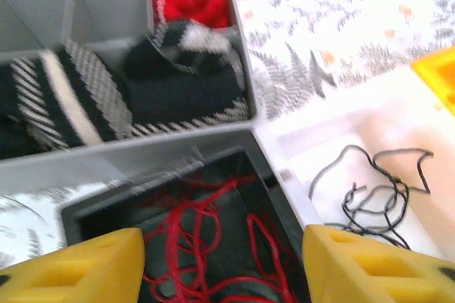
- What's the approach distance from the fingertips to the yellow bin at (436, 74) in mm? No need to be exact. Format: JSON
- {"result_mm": 126}
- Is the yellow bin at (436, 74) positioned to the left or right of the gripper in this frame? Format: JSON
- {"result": "right"}
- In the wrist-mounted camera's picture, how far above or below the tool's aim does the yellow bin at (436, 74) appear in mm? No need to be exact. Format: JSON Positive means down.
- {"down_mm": -22}
